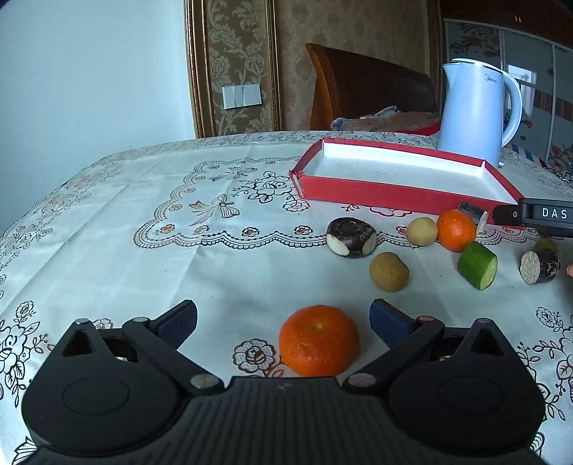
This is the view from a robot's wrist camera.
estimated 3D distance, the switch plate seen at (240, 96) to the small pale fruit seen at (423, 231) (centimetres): 94.5
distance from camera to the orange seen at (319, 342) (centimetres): 12.9
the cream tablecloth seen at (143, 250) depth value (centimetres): 24.7
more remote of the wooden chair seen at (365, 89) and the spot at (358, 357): wooden chair seen at (365, 89)
